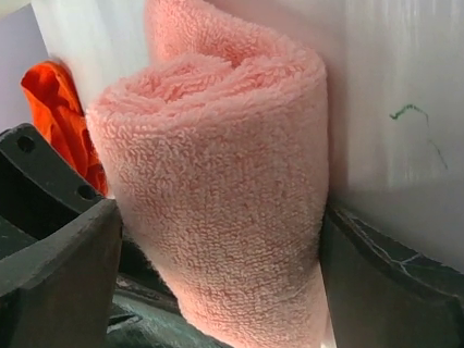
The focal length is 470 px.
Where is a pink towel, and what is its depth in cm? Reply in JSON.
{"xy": [207, 127], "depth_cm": 11.3}
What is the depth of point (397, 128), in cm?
11.2
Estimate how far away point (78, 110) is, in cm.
53.7
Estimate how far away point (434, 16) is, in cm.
9.2
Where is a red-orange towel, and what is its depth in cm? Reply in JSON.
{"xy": [66, 122], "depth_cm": 54.5}
